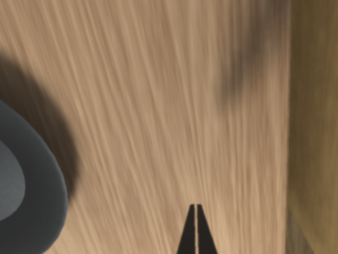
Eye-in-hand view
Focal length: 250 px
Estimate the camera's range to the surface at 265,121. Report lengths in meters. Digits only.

0.165

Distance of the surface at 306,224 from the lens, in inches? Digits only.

33.9

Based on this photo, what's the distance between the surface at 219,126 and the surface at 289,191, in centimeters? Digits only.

101.1

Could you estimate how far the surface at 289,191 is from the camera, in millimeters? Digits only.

1014

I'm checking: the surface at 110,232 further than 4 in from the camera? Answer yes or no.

Yes

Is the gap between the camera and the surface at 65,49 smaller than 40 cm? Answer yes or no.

Yes

